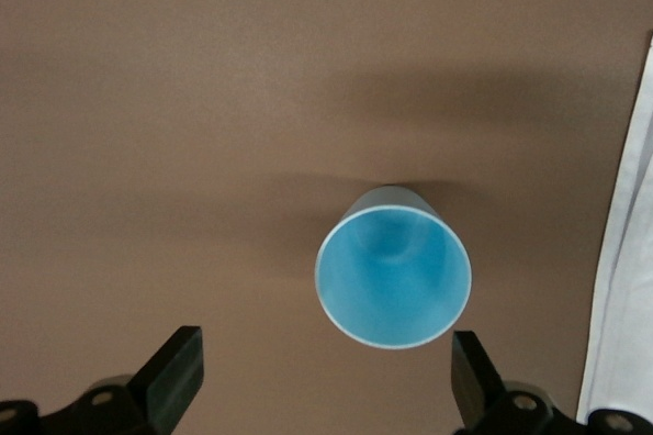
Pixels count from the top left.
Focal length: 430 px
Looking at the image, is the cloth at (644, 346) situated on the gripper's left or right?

right

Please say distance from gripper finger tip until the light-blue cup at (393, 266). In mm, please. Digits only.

131

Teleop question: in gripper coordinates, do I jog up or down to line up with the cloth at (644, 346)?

down

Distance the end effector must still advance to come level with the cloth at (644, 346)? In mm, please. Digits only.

127

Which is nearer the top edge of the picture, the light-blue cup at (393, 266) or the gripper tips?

the light-blue cup at (393, 266)

